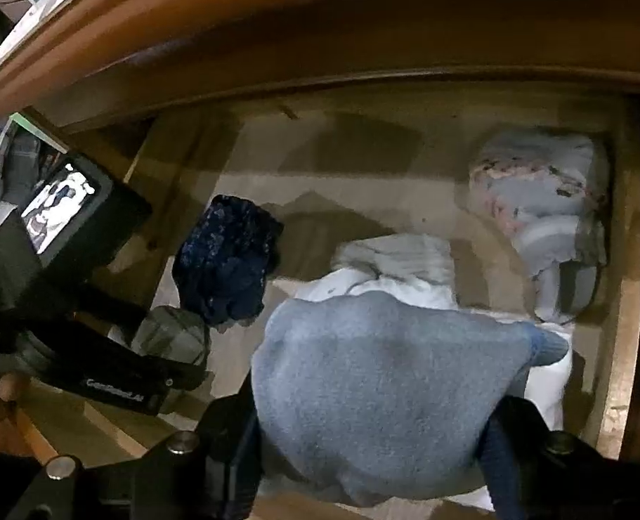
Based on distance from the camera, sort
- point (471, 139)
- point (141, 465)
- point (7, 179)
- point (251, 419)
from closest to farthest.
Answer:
point (141, 465)
point (251, 419)
point (471, 139)
point (7, 179)

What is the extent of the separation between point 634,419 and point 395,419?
432 mm

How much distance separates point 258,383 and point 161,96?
164mm

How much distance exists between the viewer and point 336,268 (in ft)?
0.855

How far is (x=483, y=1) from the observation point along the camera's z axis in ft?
0.310

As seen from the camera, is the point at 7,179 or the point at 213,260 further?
the point at 7,179

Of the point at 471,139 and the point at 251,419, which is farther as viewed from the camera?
the point at 471,139

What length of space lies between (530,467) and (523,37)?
0.111 metres

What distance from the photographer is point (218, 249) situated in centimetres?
30.2

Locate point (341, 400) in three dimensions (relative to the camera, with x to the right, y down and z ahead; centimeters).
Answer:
(0.4, 3.1, 9.3)

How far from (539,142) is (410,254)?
3.81 inches

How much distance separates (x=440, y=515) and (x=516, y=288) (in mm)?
134

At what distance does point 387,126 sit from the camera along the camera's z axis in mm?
312

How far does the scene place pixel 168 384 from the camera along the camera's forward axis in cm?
23.3

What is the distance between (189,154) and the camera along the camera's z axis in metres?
0.381

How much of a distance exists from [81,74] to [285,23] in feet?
0.260

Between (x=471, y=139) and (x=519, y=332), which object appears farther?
(x=471, y=139)

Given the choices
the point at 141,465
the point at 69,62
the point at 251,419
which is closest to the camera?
the point at 141,465

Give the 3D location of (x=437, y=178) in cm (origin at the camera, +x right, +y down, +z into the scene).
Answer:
(7.8, -5.4, 27.7)

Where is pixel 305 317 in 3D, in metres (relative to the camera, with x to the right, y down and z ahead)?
(-0.004, 0.014, 0.107)

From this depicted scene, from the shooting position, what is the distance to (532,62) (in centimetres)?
11.0

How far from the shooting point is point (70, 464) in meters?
0.071

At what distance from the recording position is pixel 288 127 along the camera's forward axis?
1.189ft
